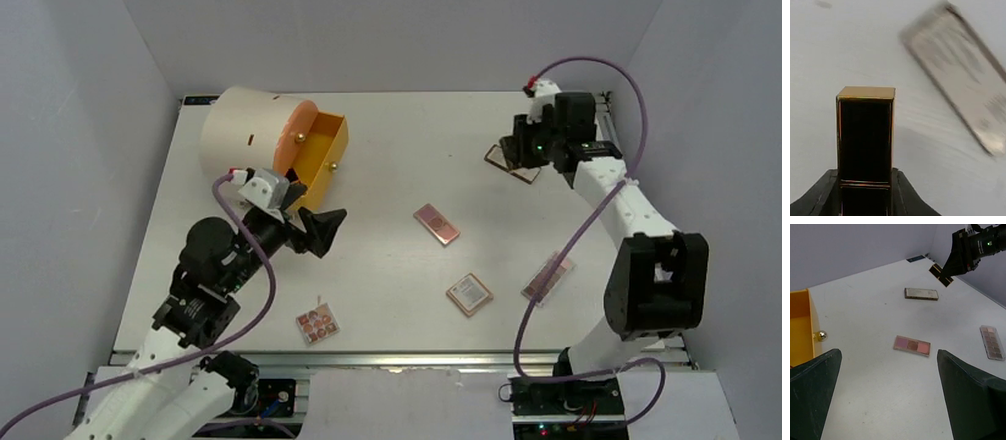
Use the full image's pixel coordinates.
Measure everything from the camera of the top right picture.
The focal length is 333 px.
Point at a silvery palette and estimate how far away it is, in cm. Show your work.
Pixel: (970, 78)
Edges: (945, 98), (997, 59)
Apparent span = √((997 - 945)² + (98 - 59)²) = 65 px
Physical span ≈ 5.3 cm
Depth = focal length × physical span / apparent span = 333 × 5.3 / 65 = 27.2 cm
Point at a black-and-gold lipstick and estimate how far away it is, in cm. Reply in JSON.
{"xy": [864, 131], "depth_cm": 13.3}
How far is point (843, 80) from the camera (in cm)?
30.7
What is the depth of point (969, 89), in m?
0.282
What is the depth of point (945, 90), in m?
0.284
